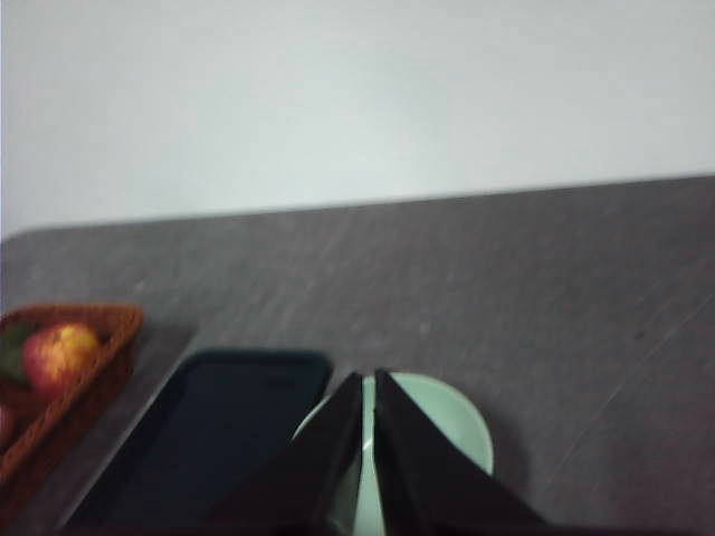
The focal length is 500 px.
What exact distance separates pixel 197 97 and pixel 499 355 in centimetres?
55.7

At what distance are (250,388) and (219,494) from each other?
10.8cm

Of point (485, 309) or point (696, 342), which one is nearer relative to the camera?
point (696, 342)

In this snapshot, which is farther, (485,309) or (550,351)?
(485,309)

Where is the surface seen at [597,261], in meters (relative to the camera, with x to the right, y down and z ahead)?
(0.240, -0.005, 0.529)

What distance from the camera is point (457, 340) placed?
47.6 cm

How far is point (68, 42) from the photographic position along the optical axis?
0.724 metres

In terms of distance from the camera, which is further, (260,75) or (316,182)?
(316,182)

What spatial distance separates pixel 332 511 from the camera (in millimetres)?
75

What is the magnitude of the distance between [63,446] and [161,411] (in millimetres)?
84

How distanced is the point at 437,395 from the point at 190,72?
1.900ft

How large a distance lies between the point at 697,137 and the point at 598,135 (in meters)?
0.110

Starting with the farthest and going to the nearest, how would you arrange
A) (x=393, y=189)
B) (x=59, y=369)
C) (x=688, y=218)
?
(x=393, y=189) → (x=688, y=218) → (x=59, y=369)

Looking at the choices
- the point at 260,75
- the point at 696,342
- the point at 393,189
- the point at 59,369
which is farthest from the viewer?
the point at 393,189

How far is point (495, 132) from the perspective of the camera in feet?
2.145

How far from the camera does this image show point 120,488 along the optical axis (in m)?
0.410

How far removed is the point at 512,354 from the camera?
447mm

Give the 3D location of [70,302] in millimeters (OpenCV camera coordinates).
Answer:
(-404, 48, 693)

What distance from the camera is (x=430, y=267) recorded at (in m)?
0.584

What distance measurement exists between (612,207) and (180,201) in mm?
651

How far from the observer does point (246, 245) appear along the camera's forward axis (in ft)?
2.374

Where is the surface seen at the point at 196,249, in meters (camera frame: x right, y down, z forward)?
(-0.252, -0.025, 0.746)

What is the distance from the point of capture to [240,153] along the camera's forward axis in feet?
2.502
